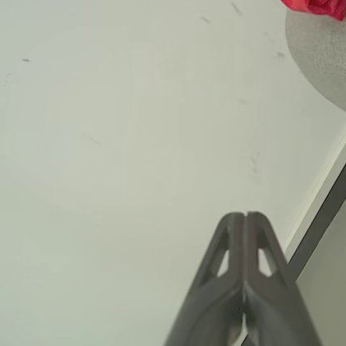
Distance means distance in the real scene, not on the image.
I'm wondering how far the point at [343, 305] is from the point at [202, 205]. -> ~0.315m
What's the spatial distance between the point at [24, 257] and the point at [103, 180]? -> ~0.212m
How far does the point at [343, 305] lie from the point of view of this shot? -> ~0.654m
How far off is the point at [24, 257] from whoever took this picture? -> ~0.763m
